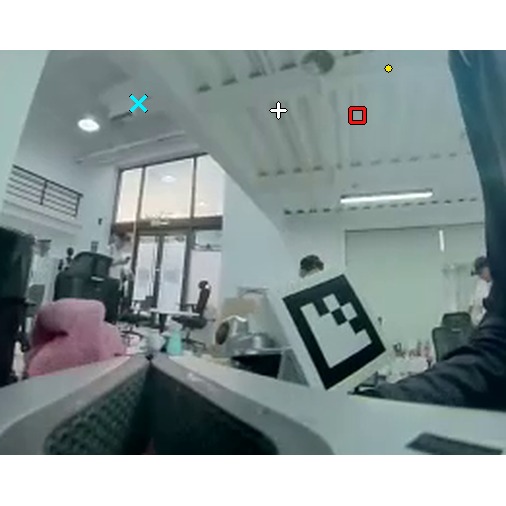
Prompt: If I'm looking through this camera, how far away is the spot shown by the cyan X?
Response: 5.28 meters

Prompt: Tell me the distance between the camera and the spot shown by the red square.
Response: 2.81 meters

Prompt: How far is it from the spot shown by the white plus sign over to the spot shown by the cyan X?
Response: 4.03 meters

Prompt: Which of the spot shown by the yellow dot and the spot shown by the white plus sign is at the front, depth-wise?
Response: the spot shown by the yellow dot

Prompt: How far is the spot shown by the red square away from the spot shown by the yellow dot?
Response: 0.87 meters

